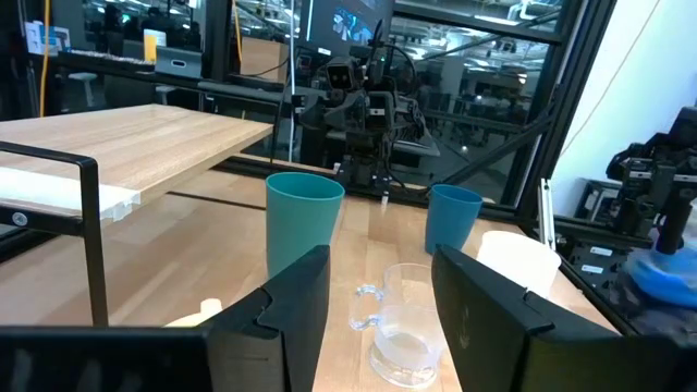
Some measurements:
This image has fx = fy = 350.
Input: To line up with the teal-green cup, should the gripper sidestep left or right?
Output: left
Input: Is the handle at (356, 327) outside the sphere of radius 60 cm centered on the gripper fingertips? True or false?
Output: false
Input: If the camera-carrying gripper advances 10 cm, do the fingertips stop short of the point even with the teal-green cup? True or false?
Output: true
